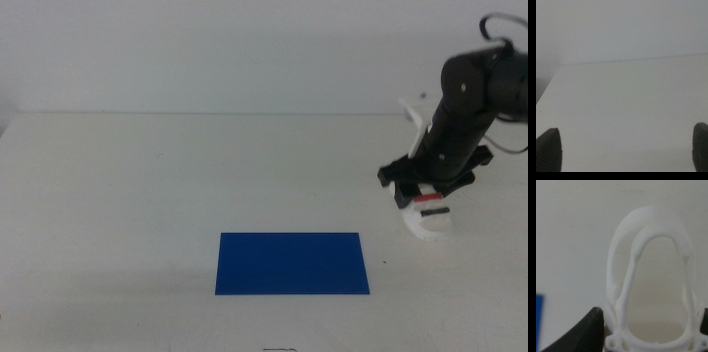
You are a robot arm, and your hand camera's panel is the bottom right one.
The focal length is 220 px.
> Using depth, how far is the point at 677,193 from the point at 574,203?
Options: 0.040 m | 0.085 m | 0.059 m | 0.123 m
0.085 m
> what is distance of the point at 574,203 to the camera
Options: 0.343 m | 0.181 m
0.181 m
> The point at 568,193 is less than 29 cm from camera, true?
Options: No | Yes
Yes
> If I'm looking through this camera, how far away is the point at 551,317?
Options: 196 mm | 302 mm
196 mm
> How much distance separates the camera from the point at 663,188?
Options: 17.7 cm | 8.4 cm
17.7 cm
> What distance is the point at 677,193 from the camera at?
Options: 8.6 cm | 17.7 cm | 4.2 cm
17.7 cm
